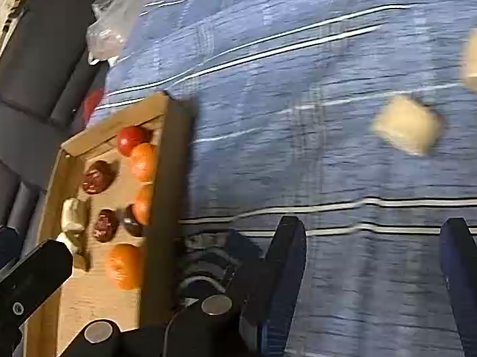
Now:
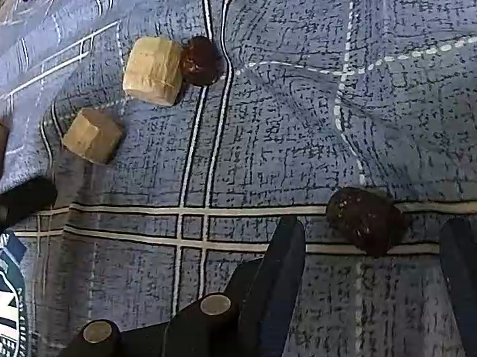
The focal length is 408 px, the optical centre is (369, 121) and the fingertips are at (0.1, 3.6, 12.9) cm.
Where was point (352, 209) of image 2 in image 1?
out of view
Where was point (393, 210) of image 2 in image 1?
out of view
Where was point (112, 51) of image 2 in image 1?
[412, 36]
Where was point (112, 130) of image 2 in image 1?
[435, 119]
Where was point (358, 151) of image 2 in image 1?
out of view
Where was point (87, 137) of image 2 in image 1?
[423, 124]
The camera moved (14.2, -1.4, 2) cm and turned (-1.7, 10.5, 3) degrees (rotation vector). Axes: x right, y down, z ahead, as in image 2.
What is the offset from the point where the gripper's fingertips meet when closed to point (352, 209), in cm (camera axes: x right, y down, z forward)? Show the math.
In image 1: out of view, so can't triangulate
Depth ≈ 13.1 cm
Right of the camera = (x − centre x) × depth ÷ focal length = (352 − 369) × 13.1 ÷ 408 = -0.5 cm
Down from the camera = (y − centre y) × depth ÷ focal length = (209 − 121) × 13.1 ÷ 408 = 2.8 cm
Offset = (right, down, depth) − fingertips = (-0.5, 2.8, 13.1) − (0.1, 3.6, 12.9) = (-0.6, -0.8, 0.2) cm
Between the fingers? yes
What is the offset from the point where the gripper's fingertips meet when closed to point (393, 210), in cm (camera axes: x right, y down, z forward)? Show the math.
In image 1: out of view, so can't triangulate
Depth ≈ 13.0 cm
Right of the camera = (x − centre x) × depth ÷ focal length = (393 − 369) × 13.0 ÷ 408 = 0.8 cm
Down from the camera = (y − centre y) × depth ÷ focal length = (210 − 121) × 13.0 ÷ 408 = 2.8 cm
Offset = (right, down, depth) − fingertips = (0.8, 2.8, 13.0) − (0.1, 3.6, 12.9) = (0.7, -0.8, 0.1) cm
Between the fingers? yes
